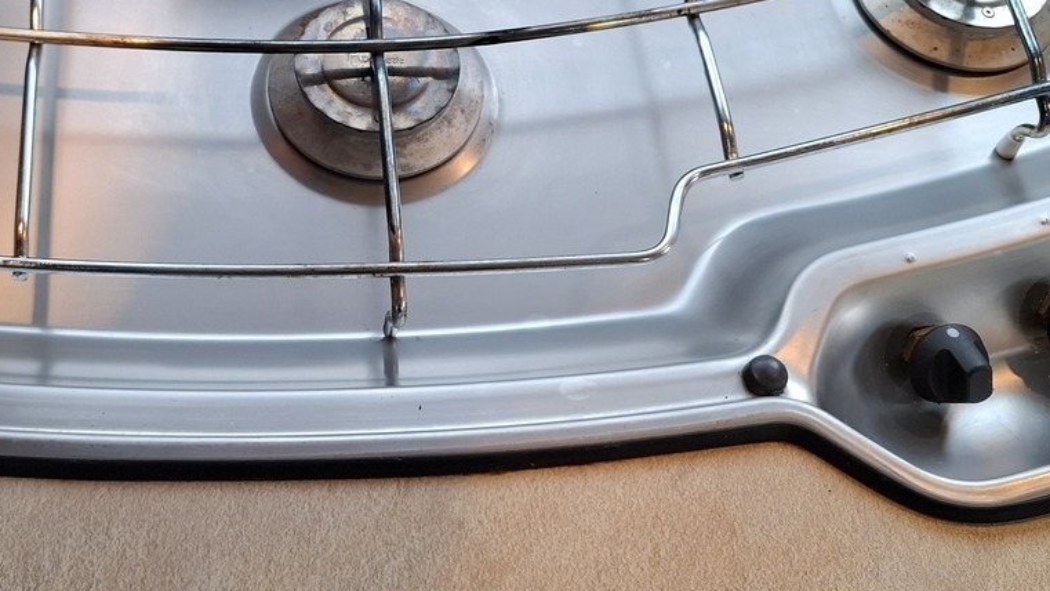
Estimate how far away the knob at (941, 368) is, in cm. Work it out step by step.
Edge pixels: (902, 362), (989, 362)
Physical size ~ 3.2 cm
Size in the image = 989 - 902 = 87 px
Focal length ~ 1320 px
Depth = focal length * physical size / size in the image = 1320 * 3.2 / 87 = 48.6 cm
